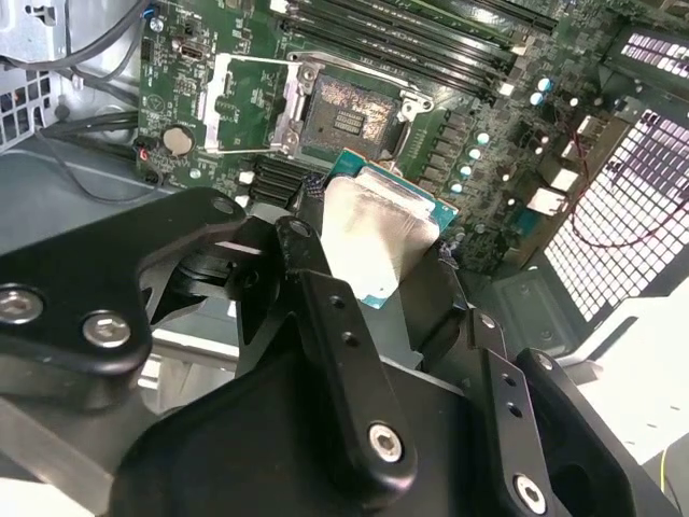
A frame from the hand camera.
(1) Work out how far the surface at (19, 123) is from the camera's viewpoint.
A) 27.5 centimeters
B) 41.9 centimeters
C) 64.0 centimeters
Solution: A
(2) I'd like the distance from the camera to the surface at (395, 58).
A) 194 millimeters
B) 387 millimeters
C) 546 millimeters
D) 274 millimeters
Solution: D
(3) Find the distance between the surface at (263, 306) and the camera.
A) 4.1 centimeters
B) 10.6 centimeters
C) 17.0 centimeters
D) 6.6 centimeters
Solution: B
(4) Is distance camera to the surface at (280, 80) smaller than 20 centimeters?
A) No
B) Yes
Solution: A
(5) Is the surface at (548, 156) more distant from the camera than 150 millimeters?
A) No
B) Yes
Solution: B
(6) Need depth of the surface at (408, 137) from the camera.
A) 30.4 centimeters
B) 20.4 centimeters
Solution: A
